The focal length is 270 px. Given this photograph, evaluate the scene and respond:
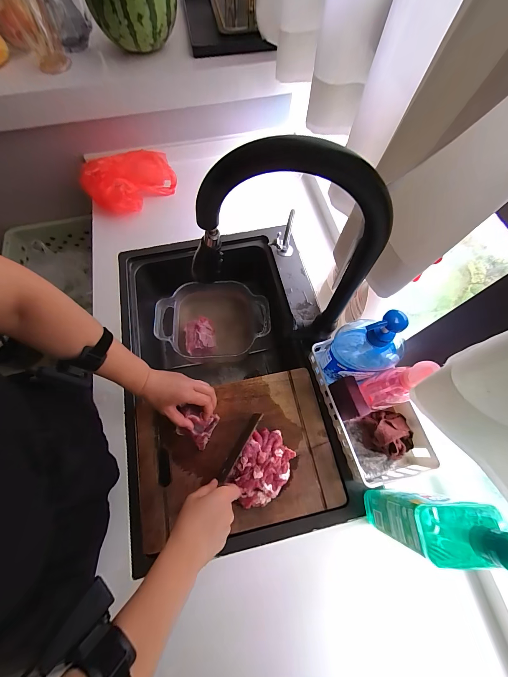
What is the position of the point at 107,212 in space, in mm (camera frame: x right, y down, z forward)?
(-404, -347, 736)

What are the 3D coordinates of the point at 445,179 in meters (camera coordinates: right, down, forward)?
(0.164, -0.136, 0.233)

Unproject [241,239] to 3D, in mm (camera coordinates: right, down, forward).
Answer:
(-34, -270, 736)

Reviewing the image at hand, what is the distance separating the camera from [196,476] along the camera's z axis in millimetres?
519

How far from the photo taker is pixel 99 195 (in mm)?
702

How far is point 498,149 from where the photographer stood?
203 mm

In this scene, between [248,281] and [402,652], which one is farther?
[248,281]

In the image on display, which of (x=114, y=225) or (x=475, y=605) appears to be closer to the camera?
(x=475, y=605)

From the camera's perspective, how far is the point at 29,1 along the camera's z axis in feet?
1.723

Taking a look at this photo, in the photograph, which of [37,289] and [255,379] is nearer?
[37,289]

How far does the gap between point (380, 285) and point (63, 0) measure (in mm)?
871

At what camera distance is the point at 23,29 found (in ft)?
1.843

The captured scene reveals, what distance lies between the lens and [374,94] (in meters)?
0.354

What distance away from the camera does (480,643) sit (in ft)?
1.656

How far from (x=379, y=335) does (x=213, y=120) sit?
28.30 inches

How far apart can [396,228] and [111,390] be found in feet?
1.898

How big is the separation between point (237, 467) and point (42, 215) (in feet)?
3.443

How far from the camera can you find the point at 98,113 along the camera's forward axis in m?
0.641

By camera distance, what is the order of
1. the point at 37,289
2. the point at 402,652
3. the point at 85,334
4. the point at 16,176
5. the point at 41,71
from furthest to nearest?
the point at 16,176
the point at 41,71
the point at 402,652
the point at 85,334
the point at 37,289

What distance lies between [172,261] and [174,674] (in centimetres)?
78.6

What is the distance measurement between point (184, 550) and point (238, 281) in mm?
601

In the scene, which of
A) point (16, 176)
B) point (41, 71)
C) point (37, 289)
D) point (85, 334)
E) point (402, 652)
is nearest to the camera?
point (37, 289)

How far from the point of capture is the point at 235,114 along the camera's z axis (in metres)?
0.707
